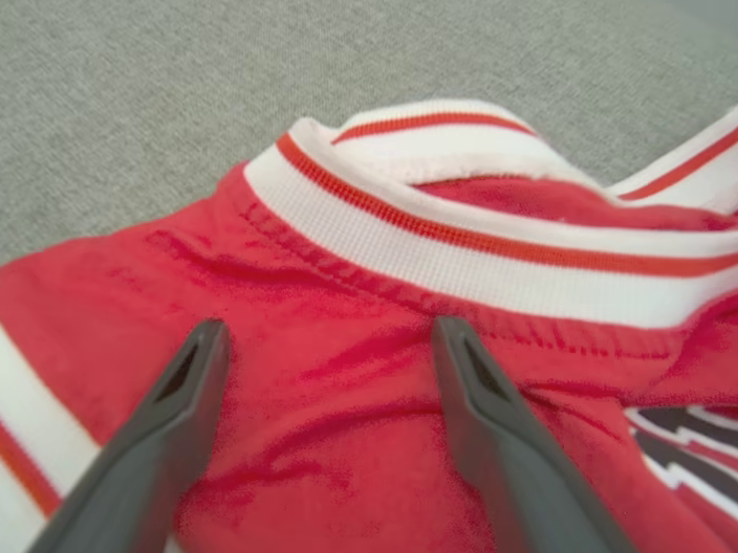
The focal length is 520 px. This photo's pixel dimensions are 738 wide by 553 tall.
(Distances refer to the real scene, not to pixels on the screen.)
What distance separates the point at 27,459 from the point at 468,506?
78mm

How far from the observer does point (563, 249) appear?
0.338 feet

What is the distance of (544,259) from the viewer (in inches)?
4.05

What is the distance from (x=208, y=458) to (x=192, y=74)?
115 mm

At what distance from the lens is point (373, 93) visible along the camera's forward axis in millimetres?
155

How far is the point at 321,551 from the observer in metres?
0.084

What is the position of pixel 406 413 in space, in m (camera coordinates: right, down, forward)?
(0.007, 0.026, 0.098)

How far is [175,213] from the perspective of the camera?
11.8 centimetres

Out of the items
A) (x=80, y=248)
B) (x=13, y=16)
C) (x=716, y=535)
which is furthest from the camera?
(x=13, y=16)

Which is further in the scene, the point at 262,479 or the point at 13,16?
the point at 13,16

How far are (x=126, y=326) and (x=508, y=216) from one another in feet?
0.261

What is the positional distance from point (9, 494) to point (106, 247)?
0.175 ft

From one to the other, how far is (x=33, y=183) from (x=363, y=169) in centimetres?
8.4

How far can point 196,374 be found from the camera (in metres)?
0.085

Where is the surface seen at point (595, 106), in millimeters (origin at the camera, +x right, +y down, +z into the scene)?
(69, -52, 167)

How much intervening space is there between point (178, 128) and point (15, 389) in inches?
3.12

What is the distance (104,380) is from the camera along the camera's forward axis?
91mm

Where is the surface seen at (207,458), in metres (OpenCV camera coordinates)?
(-0.027, 0.031, 0.084)

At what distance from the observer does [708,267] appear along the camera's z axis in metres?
0.104

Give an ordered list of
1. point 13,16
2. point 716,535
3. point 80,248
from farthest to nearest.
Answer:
point 13,16
point 80,248
point 716,535

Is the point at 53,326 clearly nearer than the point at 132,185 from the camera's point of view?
Yes

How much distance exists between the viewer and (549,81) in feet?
0.563

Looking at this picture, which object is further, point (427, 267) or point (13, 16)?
point (13, 16)
